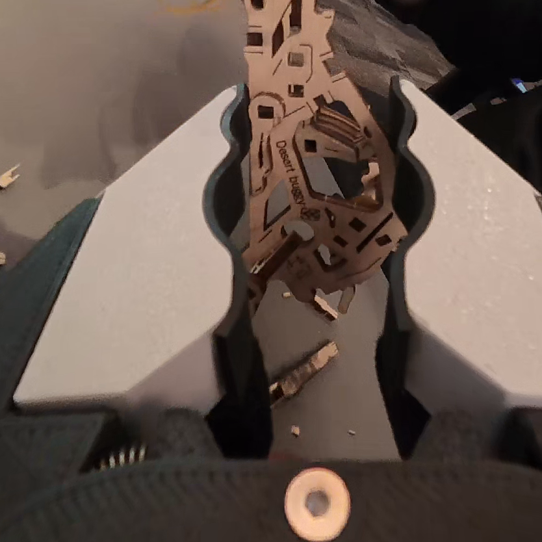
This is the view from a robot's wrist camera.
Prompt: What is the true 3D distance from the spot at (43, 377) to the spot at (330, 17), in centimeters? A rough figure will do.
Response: Straight line: 9 cm.

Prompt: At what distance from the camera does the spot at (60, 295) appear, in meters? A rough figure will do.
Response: Its depth is about 0.08 m.

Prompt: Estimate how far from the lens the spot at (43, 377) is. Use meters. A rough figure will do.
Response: The camera is 0.07 m from the spot at (43, 377).

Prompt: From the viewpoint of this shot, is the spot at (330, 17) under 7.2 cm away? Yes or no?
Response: No.

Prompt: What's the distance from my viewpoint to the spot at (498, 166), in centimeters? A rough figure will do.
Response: Around 9 cm.

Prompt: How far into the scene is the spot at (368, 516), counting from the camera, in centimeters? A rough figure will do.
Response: It's roughly 6 cm from the lens.

